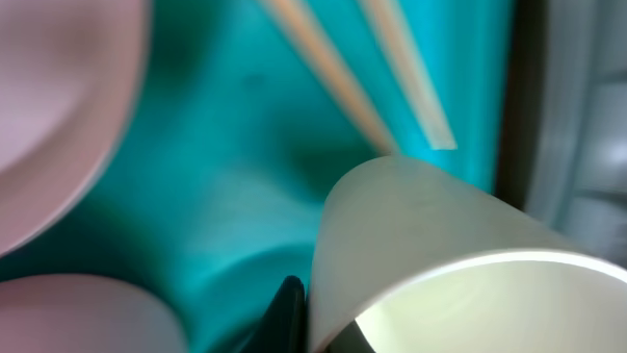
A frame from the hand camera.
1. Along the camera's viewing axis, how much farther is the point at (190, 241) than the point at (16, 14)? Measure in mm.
58 millimeters
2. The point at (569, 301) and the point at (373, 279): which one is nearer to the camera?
The point at (373, 279)
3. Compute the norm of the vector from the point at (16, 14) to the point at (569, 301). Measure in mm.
172 millimeters
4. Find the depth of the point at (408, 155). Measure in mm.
165 millimeters
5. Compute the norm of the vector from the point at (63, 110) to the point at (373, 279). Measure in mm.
105 millimeters
